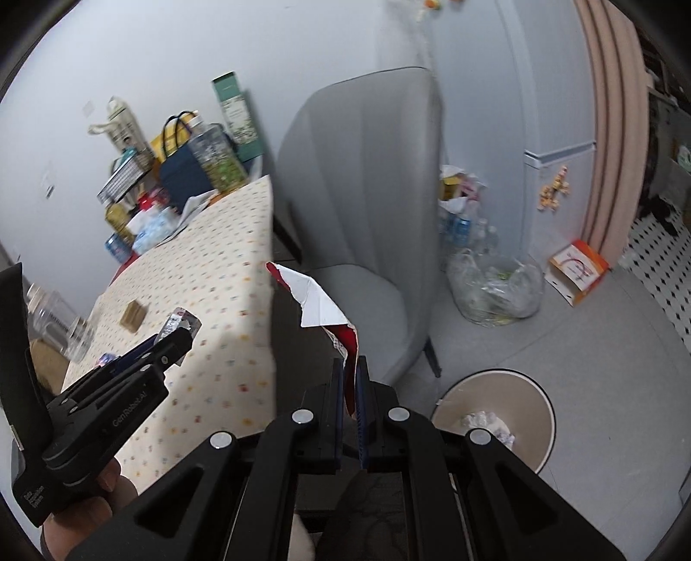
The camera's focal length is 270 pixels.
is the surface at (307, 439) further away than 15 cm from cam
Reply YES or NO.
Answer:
NO
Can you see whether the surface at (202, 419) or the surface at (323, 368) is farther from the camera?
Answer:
the surface at (323, 368)
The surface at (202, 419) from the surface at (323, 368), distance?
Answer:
35.9 cm
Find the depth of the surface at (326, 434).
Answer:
7.2 cm
